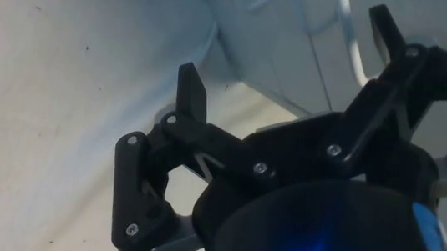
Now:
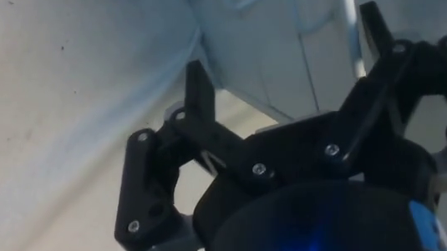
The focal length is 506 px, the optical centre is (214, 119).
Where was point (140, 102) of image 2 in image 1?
[160, 96]
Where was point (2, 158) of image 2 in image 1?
[33, 152]
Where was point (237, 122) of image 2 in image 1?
[253, 113]
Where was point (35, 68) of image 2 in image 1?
[61, 68]
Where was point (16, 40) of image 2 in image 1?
[43, 42]
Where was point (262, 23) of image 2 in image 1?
[274, 22]
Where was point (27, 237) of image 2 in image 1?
[57, 225]
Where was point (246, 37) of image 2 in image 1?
[260, 34]
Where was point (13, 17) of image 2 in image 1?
[40, 21]
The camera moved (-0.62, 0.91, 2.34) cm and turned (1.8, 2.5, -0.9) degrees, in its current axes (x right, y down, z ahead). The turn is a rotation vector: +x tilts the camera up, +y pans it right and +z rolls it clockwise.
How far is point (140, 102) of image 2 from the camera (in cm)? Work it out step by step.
Same point in image 1: (160, 96)
Lens distortion: small
Corrected for the turn = (160, 96) rotated by (-1.8, -2.5, 0.9) degrees = (138, 111)
Disparity in y = 111 - 102 = 9 px, too small to triangulate
Estimated depth ~ 51.7 cm
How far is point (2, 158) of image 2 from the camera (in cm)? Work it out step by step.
Same point in image 1: (33, 152)
Lens distortion: small
Corrected for the turn = (33, 152) rotated by (-1.8, -2.5, 0.9) degrees = (7, 166)
Disparity in y = 166 - 158 = 8 px, too small to triangulate
Estimated depth ~ 46.6 cm
